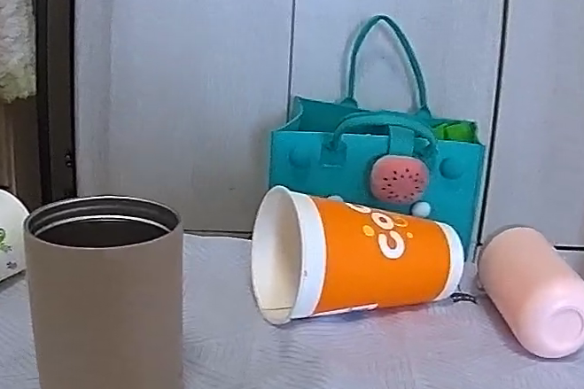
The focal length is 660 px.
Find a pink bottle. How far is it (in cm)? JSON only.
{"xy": [539, 294], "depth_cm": 39.2}
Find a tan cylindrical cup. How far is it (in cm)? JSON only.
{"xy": [100, 259], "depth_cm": 26.7}
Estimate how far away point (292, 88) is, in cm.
102.0
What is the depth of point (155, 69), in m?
1.005
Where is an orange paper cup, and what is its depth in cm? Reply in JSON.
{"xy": [322, 254], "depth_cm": 39.9}
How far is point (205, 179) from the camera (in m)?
1.073
